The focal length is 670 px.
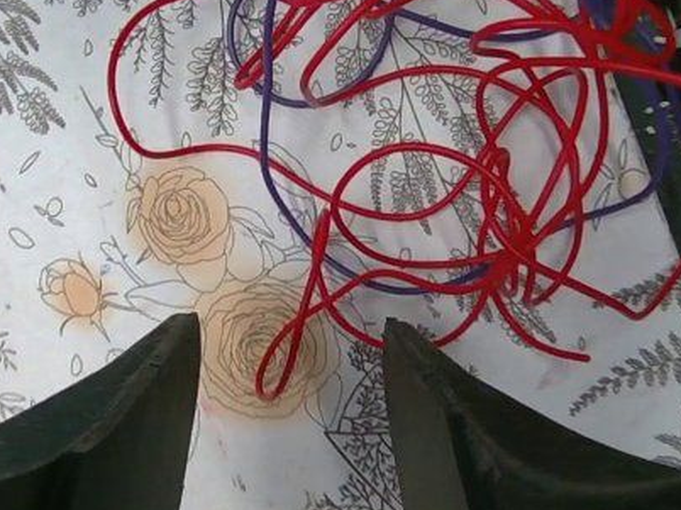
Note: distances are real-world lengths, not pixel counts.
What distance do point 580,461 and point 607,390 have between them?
0.107 m

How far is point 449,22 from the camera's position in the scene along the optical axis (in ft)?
0.541

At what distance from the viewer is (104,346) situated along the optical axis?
184 mm

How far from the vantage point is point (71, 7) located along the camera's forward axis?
0.574 ft

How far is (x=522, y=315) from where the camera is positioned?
17.1 centimetres

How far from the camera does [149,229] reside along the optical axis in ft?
0.588

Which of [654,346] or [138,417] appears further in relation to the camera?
[654,346]

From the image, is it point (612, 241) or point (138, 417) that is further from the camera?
point (612, 241)

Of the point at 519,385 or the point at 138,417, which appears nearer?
the point at 138,417

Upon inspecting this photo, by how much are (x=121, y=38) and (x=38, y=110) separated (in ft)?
0.103

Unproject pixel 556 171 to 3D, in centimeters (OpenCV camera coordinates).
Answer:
(4.7, -1.8, 15.0)

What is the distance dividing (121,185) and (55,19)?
49 millimetres

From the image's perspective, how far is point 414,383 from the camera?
11.3 cm

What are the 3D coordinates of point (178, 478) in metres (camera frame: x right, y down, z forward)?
(-0.031, 0.043, 0.125)

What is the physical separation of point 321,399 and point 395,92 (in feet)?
0.271

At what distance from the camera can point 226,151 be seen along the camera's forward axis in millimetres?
175

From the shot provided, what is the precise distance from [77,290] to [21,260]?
19 millimetres

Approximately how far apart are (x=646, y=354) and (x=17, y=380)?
172 mm

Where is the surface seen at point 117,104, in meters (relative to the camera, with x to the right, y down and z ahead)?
(-0.060, -0.041, 0.176)

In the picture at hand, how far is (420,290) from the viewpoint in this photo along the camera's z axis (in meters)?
0.173

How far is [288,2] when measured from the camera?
15.5 cm
